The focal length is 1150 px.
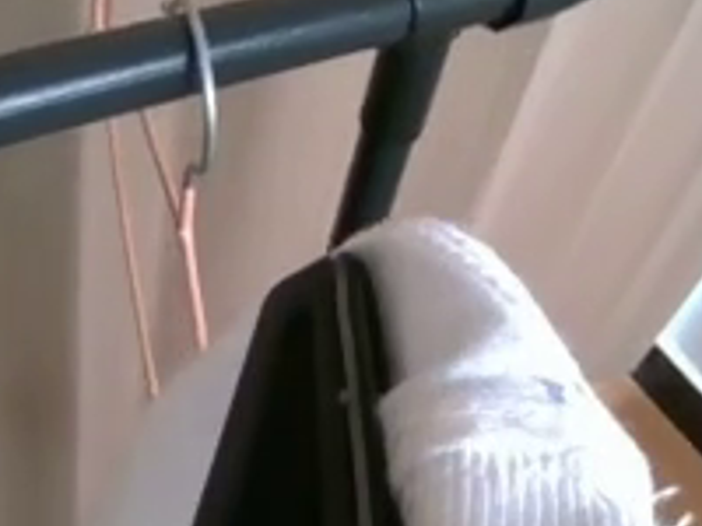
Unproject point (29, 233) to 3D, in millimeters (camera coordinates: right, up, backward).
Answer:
(-203, 19, -721)

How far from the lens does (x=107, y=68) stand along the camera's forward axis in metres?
0.29

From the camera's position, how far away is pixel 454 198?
103.7 cm

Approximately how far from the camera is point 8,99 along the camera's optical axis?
28.0cm

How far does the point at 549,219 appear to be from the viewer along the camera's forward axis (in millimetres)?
1198

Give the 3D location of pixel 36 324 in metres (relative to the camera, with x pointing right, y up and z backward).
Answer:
(-0.219, -0.043, -0.791)

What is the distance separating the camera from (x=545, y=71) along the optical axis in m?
0.97

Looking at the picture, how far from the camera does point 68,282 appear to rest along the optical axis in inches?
29.84

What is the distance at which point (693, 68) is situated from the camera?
3.724 feet

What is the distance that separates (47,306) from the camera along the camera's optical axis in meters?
0.78

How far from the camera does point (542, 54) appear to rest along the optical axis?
0.95 m
